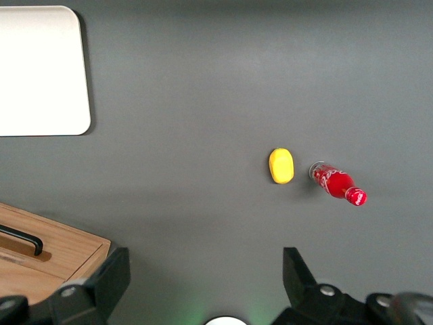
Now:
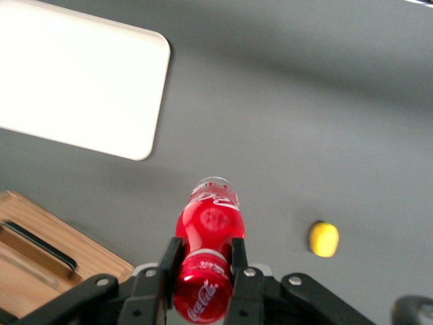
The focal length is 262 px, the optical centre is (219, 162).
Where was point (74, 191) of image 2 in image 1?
[33, 180]
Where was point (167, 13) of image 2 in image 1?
out of view
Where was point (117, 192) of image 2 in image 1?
[72, 171]
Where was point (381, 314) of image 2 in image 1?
[365, 231]
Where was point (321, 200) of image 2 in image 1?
[269, 128]
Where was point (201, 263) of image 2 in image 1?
out of view
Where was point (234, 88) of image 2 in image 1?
[151, 39]
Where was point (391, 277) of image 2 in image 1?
[364, 190]
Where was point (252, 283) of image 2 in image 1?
on the gripper
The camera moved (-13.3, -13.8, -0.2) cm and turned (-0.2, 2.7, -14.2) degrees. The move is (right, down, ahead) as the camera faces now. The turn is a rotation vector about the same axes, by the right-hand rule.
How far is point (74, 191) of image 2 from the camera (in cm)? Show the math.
Same point in image 1: (33, 180)
Lens distortion: small
With the camera's turn undone = (33, 180) rotated by (0.2, -2.7, 14.2) degrees = (15, 130)
Shift in y = 130 − 191 = -61 px
Pixels from centre = 130 − 162 = -32 px
Depth = (focal length × move down − pixels from centre × move ahead) ÷ shift = (262 × (-13.8) − (-32) × (-0.2)) ÷ (-61) = (-3615.6 − 6.4) ÷ (-61) = -3622 ÷ (-61) = 59.4 cm
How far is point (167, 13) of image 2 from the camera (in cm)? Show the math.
Same point in image 1: out of view, so can't triangulate
Depth ≈ 51.6 cm
